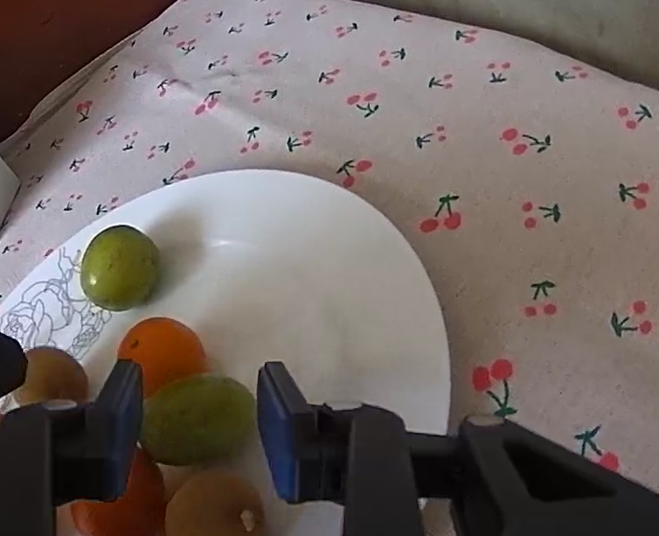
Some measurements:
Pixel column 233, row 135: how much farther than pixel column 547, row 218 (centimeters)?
9.3 cm
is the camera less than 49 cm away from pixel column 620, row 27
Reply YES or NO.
YES
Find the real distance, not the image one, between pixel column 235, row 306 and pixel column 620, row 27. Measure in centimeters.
20.3 cm
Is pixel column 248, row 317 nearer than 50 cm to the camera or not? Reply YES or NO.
YES
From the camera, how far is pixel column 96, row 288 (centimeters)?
22.9 cm
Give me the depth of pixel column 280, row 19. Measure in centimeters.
34.3 cm
